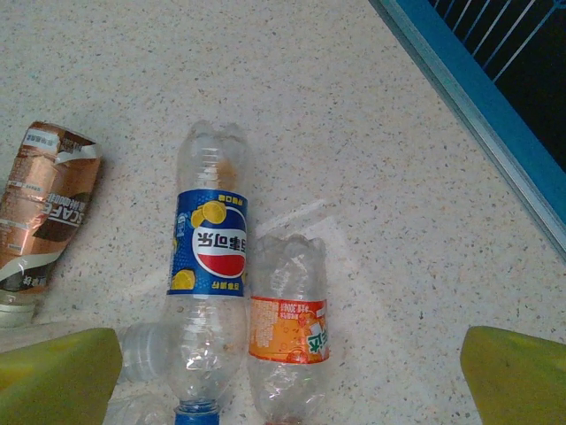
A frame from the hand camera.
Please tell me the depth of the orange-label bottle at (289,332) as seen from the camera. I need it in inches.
9.1 inches
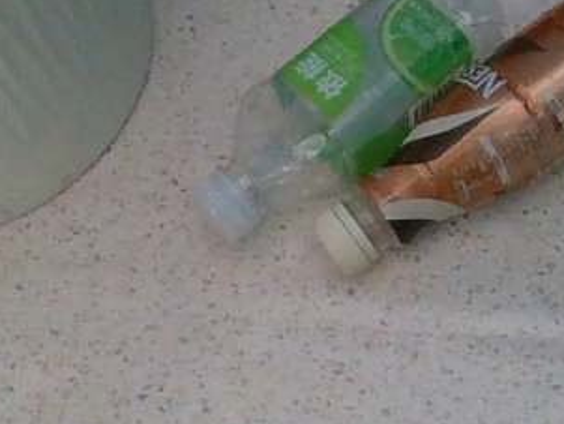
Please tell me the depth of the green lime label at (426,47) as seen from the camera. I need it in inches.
12.6 inches
